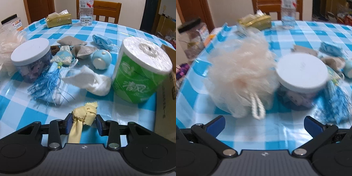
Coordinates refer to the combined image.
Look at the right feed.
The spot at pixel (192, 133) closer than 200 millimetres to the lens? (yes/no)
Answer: Yes
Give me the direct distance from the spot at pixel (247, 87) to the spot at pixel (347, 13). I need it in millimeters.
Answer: Around 3867 millimetres
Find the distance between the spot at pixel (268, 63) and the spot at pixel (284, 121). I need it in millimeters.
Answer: Around 109 millimetres
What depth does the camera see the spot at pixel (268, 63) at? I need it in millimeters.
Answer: Around 204 millimetres
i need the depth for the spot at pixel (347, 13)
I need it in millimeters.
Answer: Around 2338 millimetres
